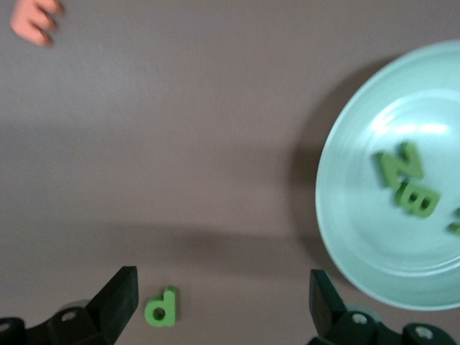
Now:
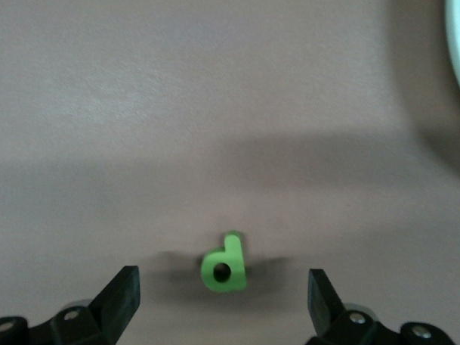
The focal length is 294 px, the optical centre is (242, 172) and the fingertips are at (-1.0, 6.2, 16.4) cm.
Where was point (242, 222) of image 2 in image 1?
[179, 281]
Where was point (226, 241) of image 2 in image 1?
[164, 294]
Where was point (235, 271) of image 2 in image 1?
[168, 314]
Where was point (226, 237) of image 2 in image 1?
[165, 291]
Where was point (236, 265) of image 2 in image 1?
[170, 310]
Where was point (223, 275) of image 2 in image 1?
[159, 315]
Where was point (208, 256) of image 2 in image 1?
[151, 302]
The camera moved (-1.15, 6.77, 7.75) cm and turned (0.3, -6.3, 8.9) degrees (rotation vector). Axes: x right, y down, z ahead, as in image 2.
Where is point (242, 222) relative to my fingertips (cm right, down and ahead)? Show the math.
Match in image 1: (179, 281)
Lens distortion: small
Corrected for the turn = (179, 281) rotated by (-0.3, 6.3, -8.9) degrees = (229, 287)
Disparity in y = 287 − 222 = 65 px
Pixels from centre = 287 − 172 = 115 px
Depth = (focal length × move down − pixels from centre × move ahead) / disparity = (294 × 6.77 − 115 × 7.75) / 65 = (1990.38 − 891.25) / 65 = 1099.13 / 65 = 16.9 cm
Right of the camera = (x − centre x) × depth / focal length = (242 − 242) × 16.9 / 294 = 0.0 cm
Down from the camera = (y − centre y) × depth / focal length = (222 − 172) × 16.9 / 294 = 2.9 cm
From the fingertips = (right, down, depth) − fingertips = (0.0, 2.9, 16.9) − (-1.0, 6.2, 16.4) = (1.0, -3.3, 0.5) cm
Would closing now pinch that exact spot? no
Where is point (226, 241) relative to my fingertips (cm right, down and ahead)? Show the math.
Match in image 1: (164, 294)
Lens distortion: small
Corrected for the turn = (164, 294) rotated by (-0.3, 6.3, -8.9) degrees = (217, 301)
Disparity in y = 301 − 241 = 60 px
Pixels from centre = 301 − 172 = 129 px
Depth = (focal length × move down − pixels from centre × move ahead) / disparity = (294 × 6.77 − 129 × 7.75) / 60 = (1990.38 − 999.75) / 60 = 990.63 / 60 = 16.5 cm
Right of the camera = (x − centre x) × depth / focal length = (226 − 242) × 16.5 / 294 = -0.9 cm
Down from the camera = (y − centre y) × depth / focal length = (241 − 172) × 16.5 / 294 = 3.9 cm
From the fingertips = (right, down, depth) − fingertips = (-0.9, 3.9, 16.5) − (-1.0, 6.2, 16.4) = (0.1, -2.3, 0.1) cm
Would closing now pinch that exact spot? no
